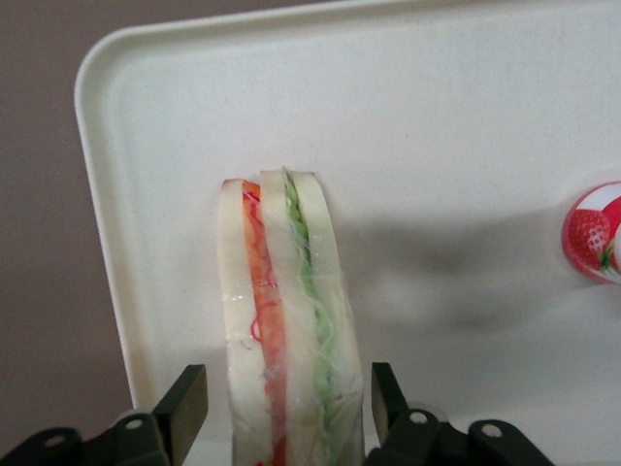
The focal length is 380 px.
Find the sandwich and give the pixel. 287,320
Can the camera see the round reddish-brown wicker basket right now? No.
is the spot at pixel 235,23 closer than 300 mm to the camera Yes.
